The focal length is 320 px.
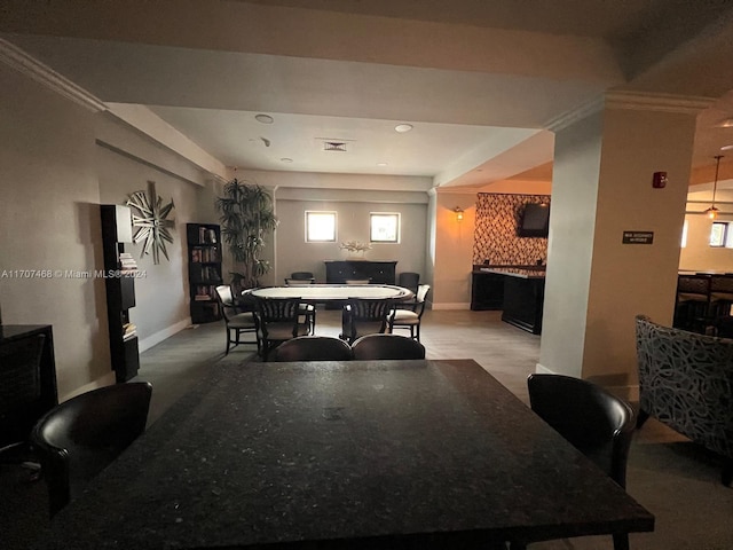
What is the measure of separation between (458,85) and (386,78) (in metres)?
0.55

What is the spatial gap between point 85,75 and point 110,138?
1148mm

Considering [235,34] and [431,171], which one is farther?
[431,171]

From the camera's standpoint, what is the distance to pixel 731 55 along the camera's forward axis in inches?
78.6

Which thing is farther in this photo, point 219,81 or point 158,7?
point 219,81

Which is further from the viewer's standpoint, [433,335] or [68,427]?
[433,335]

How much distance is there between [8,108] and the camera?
2094 mm

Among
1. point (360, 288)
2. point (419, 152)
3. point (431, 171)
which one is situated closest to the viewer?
point (360, 288)

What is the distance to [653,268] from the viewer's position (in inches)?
107

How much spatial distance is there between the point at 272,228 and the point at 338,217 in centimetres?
163

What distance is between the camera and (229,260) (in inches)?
248

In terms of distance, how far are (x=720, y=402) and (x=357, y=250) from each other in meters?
5.70

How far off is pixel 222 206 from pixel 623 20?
5.76 m

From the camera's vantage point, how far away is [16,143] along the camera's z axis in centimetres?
214

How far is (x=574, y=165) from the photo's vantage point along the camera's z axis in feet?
9.37

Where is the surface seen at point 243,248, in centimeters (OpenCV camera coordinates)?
(-231, -51, 598)

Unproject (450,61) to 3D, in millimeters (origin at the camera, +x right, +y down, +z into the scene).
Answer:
(566, -1437, 2145)

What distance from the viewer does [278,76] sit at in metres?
2.28

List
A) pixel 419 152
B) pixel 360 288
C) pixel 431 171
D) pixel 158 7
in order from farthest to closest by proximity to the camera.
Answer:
1. pixel 431 171
2. pixel 419 152
3. pixel 360 288
4. pixel 158 7

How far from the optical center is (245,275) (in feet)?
20.7

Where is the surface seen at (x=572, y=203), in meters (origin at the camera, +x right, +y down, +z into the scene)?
(1.86, -0.65, 2.88)

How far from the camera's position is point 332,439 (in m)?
0.98

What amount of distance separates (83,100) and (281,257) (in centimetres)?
467
